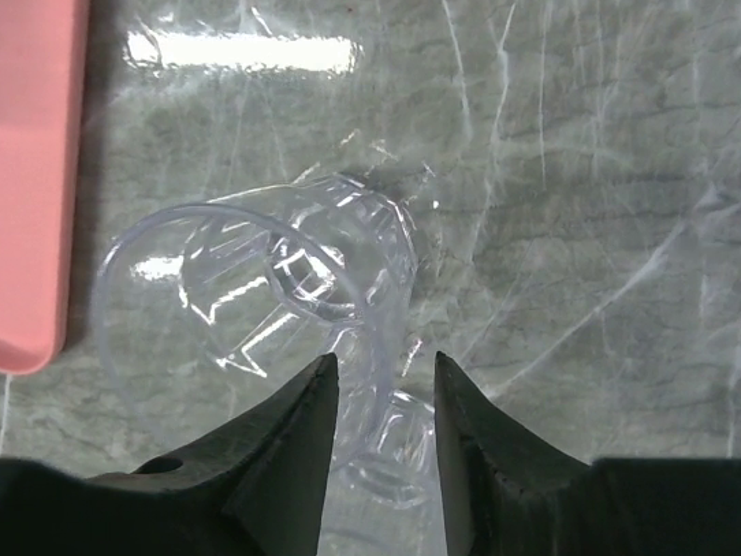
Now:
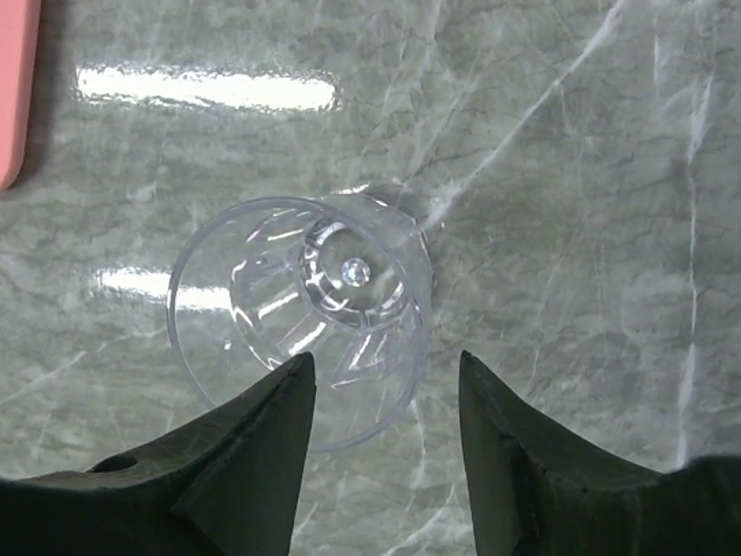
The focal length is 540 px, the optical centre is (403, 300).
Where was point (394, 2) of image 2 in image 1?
[433, 225]
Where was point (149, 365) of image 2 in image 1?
hidden
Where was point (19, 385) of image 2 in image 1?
hidden
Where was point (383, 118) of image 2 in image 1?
[420, 327]
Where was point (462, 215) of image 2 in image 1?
hidden
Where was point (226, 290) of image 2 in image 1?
hidden
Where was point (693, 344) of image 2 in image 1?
hidden
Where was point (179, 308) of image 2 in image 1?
hidden
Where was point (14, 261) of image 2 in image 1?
[61, 413]
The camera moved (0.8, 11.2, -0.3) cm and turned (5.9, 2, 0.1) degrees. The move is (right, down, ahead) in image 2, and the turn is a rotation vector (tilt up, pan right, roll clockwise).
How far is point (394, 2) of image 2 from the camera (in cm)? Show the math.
In image 1: (433, 225)
Lens distortion: small
Corrected for the turn = (433, 225) rotated by (-5.9, -2, -0.1) degrees = (414, 281)
Parallax in y = 281 - 2 = 279 px
Pixels from centre = 281 - 300 = -19 px
Depth = (focal length * move down - pixels from centre * move ahead) / parallax = (540 * 11.2 - (-19) * (-0.3)) / 279 = (6048 - 5.7) / 279 = 6042.3 / 279 = 21.7 cm
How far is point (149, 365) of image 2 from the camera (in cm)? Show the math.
In image 1: hidden, so can't triangulate
Depth by eye ≈ 28.5 cm
